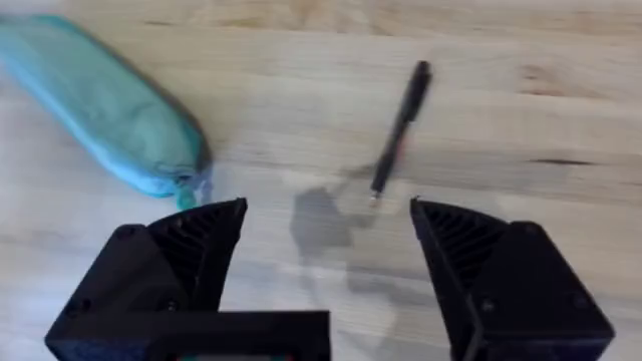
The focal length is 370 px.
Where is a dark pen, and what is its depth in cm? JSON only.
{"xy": [422, 74], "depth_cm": 33.6}
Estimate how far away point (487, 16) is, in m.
0.342
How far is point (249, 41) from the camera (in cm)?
36.4
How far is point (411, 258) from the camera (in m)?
0.346
